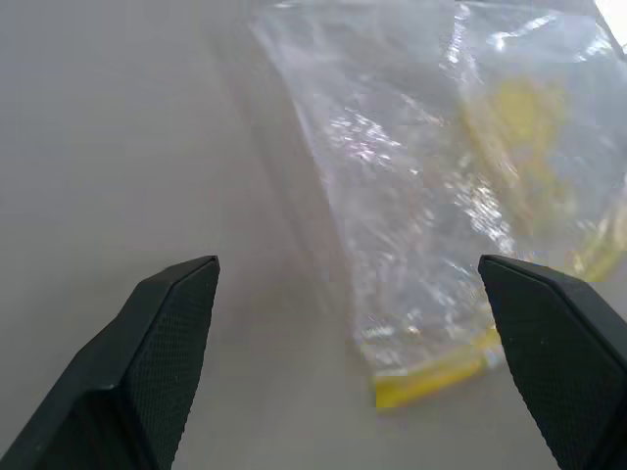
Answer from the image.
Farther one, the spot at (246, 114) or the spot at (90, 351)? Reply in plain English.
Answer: The spot at (246, 114) is more distant.
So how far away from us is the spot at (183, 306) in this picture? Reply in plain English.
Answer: Around 7.6 cm.
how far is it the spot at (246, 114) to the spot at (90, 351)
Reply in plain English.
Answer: roughly 10.9 cm
